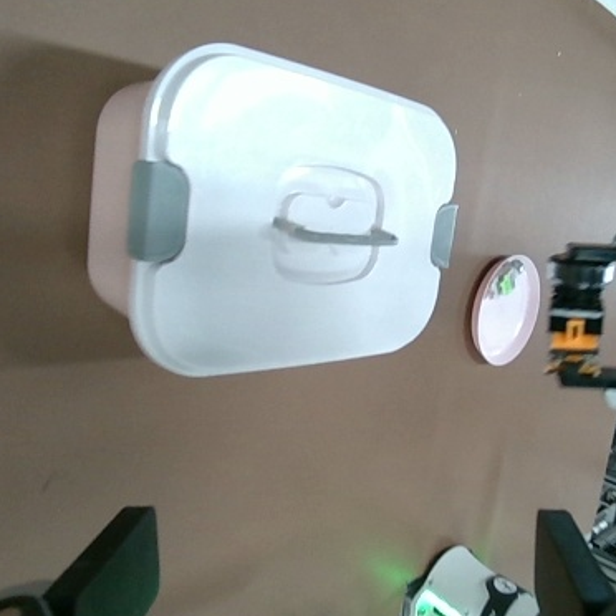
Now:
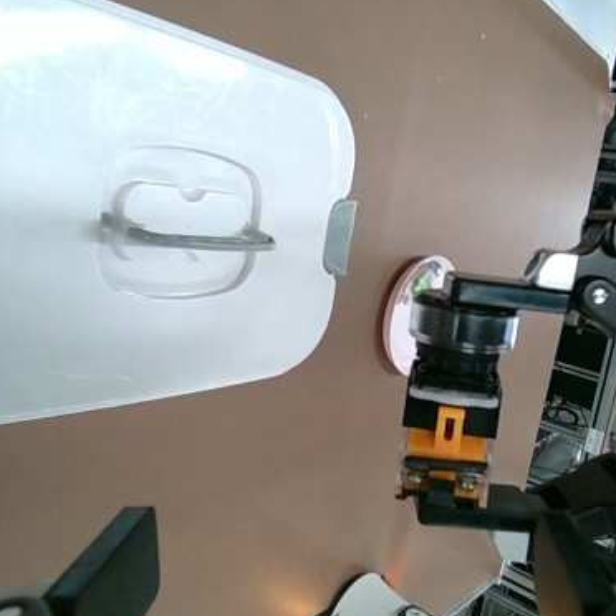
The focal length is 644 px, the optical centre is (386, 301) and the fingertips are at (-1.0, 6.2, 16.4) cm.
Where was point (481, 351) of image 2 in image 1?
[590, 287]
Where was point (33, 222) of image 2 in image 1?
[231, 225]
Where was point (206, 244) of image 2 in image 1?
[345, 240]
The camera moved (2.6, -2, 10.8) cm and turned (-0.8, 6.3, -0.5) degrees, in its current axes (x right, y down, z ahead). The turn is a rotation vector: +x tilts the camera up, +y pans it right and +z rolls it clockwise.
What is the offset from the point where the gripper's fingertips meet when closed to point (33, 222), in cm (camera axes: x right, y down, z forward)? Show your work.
Same point in image 1: (231, 225)
Lens distortion: small
Without the rotation = (231, 225) rotated by (0.8, -6.3, 0.5) degrees = (154, 211)
Disparity in x = 154 − 33 = 121 px
Pixels from centre = 154 − 386 = -232 px
Depth = (focal length × move right − pixels from centre × move ahead) ÷ disparity = (644 × 2.6 − (-232) × 10.8) ÷ 121 = (1674.4 − (-2505.6)) ÷ 121 = 4180 ÷ 121 = 34.5 cm
Right of the camera ≈ -19.1 cm
Down from the camera ≈ -4.3 cm
From the fingertips = (right, down, depth) − fingertips = (-19.1, -4.3, 34.5) − (-1.0, 6.2, 16.4) = (-18.1, -10.5, 18.1) cm
Between the fingers? no
